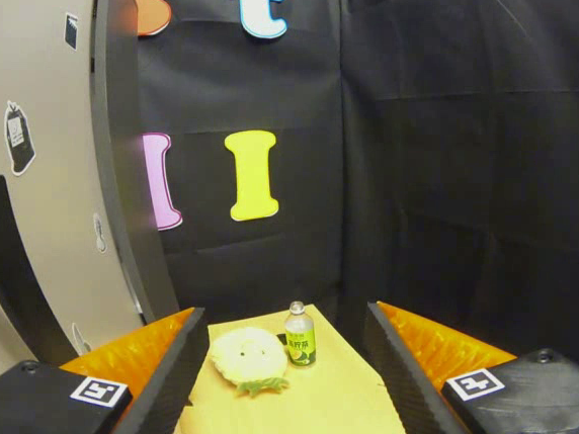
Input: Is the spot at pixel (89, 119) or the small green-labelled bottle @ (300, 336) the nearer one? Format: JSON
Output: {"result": "spot at pixel (89, 119)"}
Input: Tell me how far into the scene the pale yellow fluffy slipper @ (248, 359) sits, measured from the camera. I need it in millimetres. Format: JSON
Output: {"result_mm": 612}
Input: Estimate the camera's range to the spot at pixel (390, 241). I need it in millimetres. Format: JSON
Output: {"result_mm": 960}
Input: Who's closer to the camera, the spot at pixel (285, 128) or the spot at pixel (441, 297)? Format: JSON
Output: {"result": "spot at pixel (441, 297)"}
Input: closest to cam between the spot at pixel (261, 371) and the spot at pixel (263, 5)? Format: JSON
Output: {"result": "spot at pixel (261, 371)"}
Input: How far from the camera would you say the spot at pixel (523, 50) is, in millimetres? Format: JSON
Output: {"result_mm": 441}
